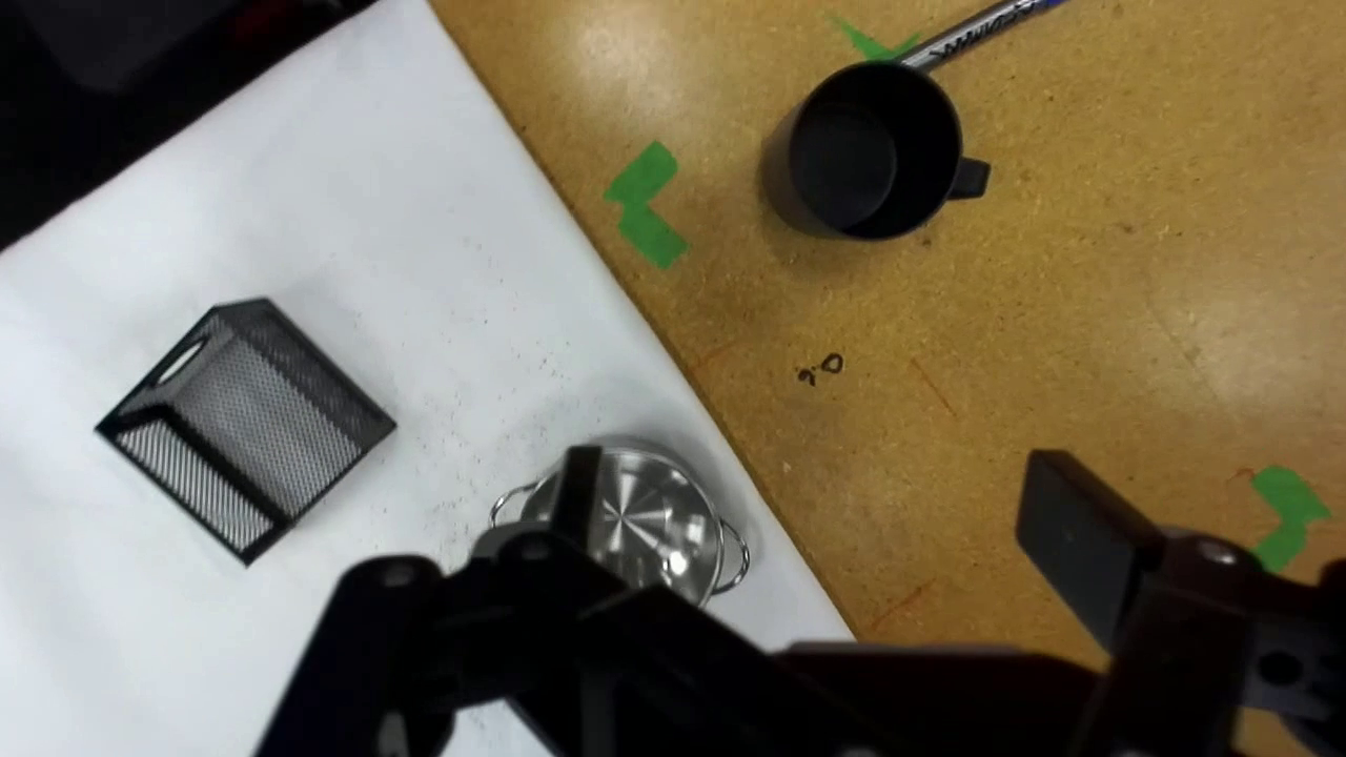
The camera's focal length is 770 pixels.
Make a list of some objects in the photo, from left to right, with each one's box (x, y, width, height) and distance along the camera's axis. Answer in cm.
black mesh basket: [97, 300, 298, 264], 48.8 cm
silver metal pot: [490, 442, 261, 164], 47.9 cm
green tape: [604, 141, 84, 128], 47.2 cm
black mug: [762, 62, 229, 178], 44.5 cm
green tape: [1251, 466, 80, 106], 52.5 cm

